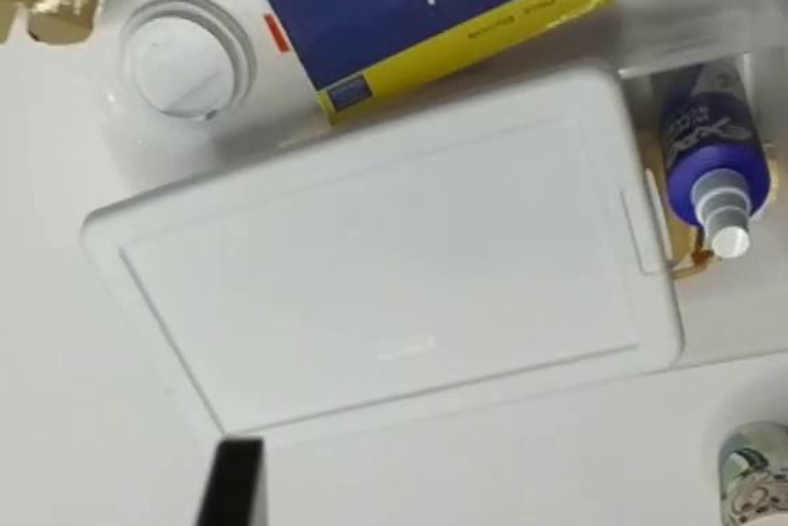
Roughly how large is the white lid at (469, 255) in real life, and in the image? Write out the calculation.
True size ~ 31.7 cm
Edge pixels: (145, 340), (650, 208)
Apparent size = sqrt((650 - 145)**2 + (340 - 208)**2) = 522 px
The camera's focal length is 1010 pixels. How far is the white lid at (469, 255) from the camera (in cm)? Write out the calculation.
Distance = focal length * true size / apparent size = 1010 * 31.7 / 522 = 61.3 cm
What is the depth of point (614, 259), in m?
0.572
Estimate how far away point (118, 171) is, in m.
0.710
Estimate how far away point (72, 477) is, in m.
0.896
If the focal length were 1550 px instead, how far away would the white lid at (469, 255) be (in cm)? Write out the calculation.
Distance = focal length * true size / apparent size = 1550 * 31.7 / 522 = 94.1 cm
